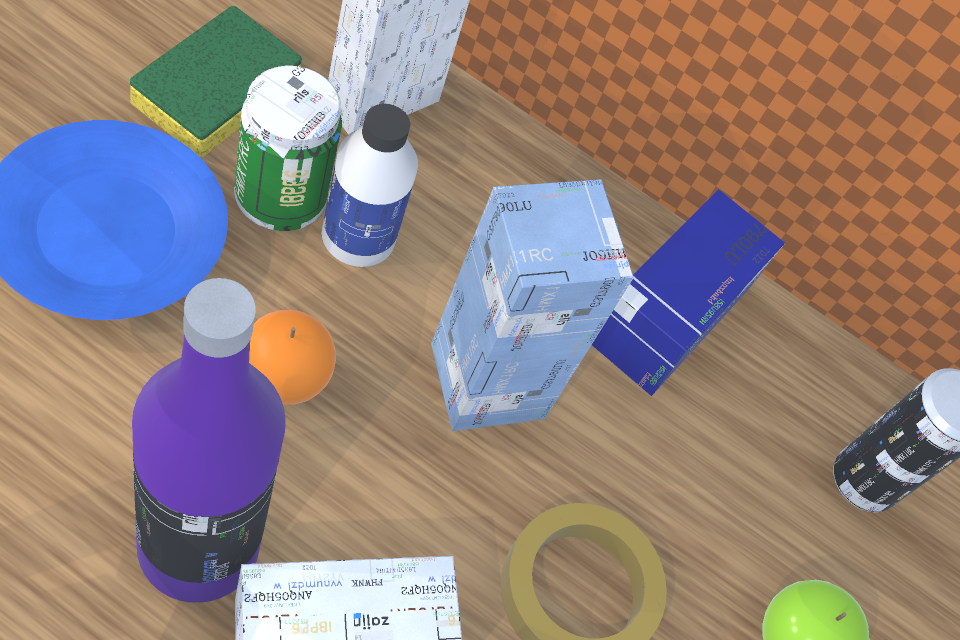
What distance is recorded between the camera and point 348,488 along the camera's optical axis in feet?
2.728

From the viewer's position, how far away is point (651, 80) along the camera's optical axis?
53.99 inches

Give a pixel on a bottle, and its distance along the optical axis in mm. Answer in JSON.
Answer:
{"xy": [370, 188], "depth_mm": 836}

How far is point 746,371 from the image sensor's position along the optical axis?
94.8 cm

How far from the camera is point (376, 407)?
0.865 meters

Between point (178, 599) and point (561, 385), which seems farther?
point (561, 385)

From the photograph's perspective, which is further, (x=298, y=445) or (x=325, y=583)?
(x=298, y=445)

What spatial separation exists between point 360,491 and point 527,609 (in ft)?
0.444

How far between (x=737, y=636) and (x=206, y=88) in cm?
54.5

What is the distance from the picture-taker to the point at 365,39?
0.885m

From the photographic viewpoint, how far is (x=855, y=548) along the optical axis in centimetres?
89.4

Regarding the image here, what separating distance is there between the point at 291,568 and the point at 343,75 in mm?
391

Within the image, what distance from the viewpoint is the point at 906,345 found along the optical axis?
56.24 inches

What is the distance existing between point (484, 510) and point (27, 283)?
34.1 centimetres

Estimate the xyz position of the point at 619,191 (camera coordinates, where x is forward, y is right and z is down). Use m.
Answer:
(1.007, 0.112, -0.103)

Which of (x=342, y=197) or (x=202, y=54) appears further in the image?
(x=202, y=54)

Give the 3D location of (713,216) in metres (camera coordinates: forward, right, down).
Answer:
(0.921, 0.172, -0.076)

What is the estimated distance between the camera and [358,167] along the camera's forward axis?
83.1 centimetres

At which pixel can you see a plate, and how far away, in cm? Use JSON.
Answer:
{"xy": [107, 219], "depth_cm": 88.6}
